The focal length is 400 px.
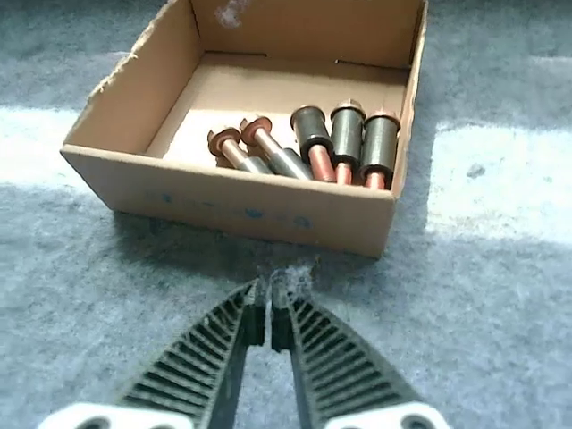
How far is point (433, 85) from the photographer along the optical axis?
10.56 inches

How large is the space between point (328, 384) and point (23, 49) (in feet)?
1.24

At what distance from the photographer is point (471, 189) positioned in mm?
219

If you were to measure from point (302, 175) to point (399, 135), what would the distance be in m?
0.06

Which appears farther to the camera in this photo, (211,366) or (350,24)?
(350,24)

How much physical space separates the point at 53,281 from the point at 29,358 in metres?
0.04

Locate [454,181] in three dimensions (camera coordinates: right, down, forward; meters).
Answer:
(0.087, -0.018, 0.222)

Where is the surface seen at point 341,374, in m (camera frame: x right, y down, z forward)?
(0.010, 0.035, 0.088)

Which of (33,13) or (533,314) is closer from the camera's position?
(533,314)

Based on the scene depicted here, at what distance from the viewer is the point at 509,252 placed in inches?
7.72

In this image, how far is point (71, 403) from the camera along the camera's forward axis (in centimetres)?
17.3

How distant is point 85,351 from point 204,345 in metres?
0.12

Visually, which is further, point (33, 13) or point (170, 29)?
point (33, 13)

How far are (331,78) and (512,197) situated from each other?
13.9cm

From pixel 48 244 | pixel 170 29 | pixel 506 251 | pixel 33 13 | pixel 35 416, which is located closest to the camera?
pixel 35 416

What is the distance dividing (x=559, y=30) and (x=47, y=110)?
1.216 feet

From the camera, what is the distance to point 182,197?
19.4 centimetres

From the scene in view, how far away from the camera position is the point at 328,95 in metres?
0.27

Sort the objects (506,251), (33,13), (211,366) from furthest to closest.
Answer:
(33,13)
(506,251)
(211,366)

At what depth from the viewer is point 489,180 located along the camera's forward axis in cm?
22.1

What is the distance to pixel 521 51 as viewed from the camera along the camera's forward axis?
28.1 centimetres

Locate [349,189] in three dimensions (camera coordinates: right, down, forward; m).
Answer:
(0.021, -0.010, 0.161)

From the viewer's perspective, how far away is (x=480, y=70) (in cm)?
27.3
